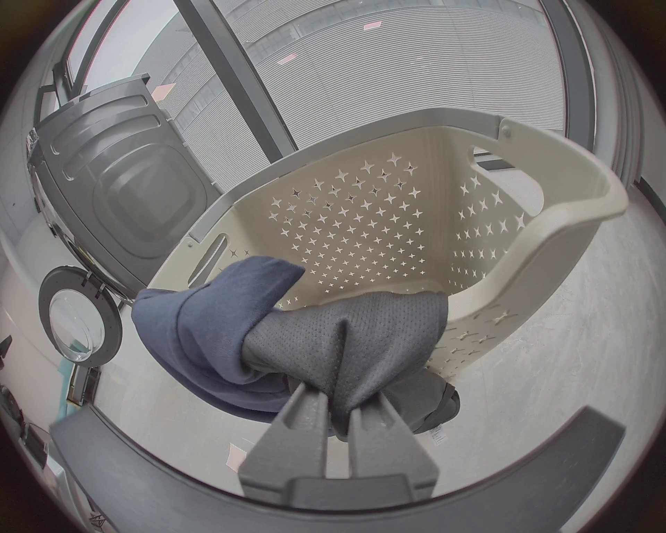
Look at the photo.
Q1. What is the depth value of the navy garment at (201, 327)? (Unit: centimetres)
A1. 8.1

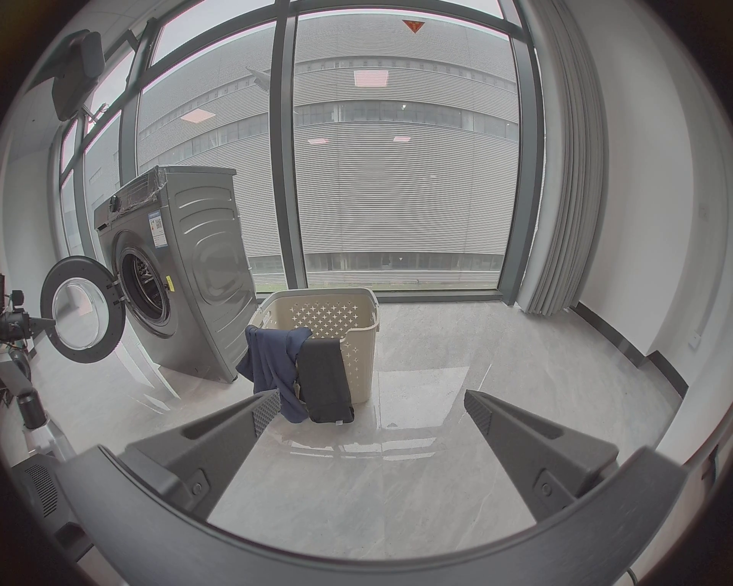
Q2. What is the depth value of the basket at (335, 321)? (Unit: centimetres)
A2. 76.7

